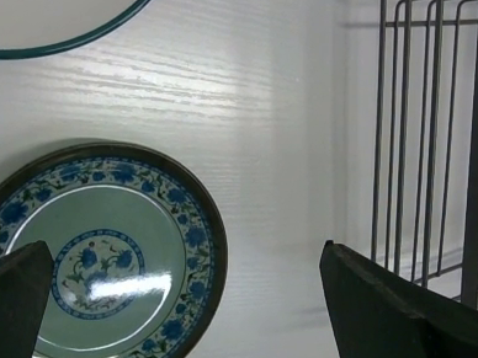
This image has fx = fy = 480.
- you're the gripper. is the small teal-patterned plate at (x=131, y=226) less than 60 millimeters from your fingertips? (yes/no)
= no
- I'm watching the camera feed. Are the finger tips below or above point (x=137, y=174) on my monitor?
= below
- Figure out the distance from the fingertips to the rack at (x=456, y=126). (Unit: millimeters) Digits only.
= 317
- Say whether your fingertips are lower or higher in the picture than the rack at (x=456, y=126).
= lower
